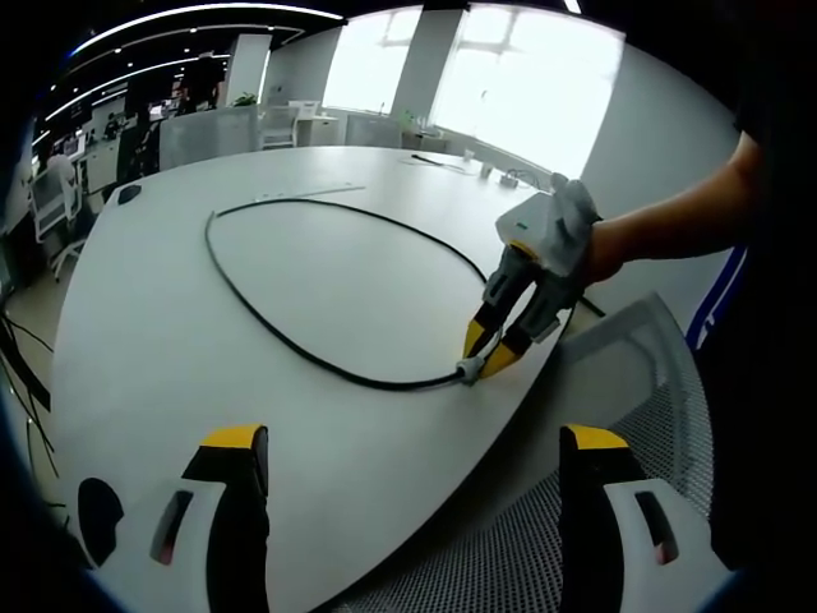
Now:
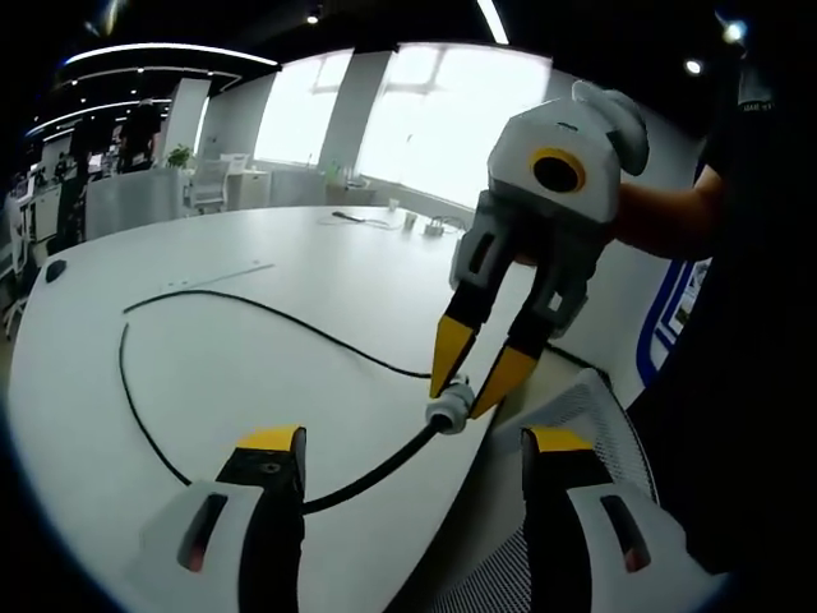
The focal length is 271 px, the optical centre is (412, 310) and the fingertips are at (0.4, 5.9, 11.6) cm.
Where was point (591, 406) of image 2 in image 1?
[652, 320]
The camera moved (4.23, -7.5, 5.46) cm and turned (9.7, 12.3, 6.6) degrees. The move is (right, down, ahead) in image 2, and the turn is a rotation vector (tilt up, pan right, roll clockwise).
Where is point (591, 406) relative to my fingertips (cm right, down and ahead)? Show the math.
In image 1: (652, 320)
Lens distortion: too large to triangulate
Depth ≈ 22.4 cm
Right of the camera ≈ 18.6 cm
Down from the camera ≈ 10.0 cm
From the fingertips = (right, down, depth) − fingertips = (18.6, 10.0, 22.4) − (0.4, 5.9, 11.6) = (18.2, 4.1, 10.8) cm
Between the fingers? no
